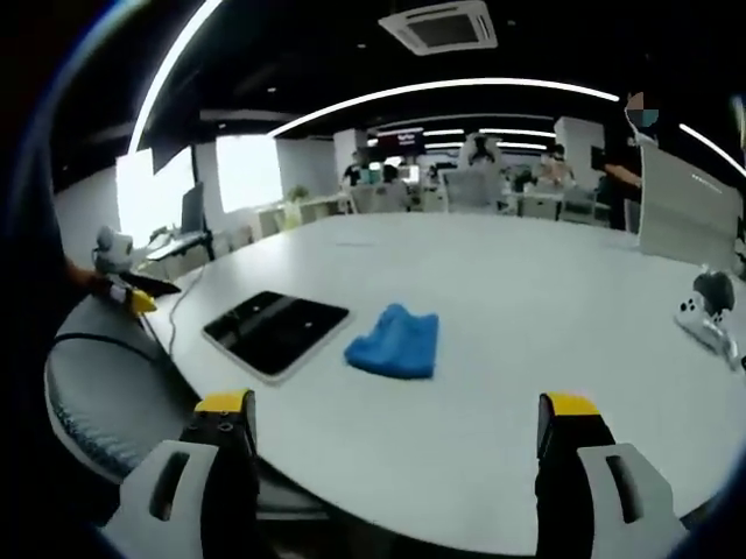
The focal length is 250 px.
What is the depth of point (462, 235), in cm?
72.9
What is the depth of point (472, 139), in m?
2.084
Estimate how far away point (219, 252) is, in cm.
366.5
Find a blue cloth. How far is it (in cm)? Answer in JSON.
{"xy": [395, 341], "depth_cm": 26.5}
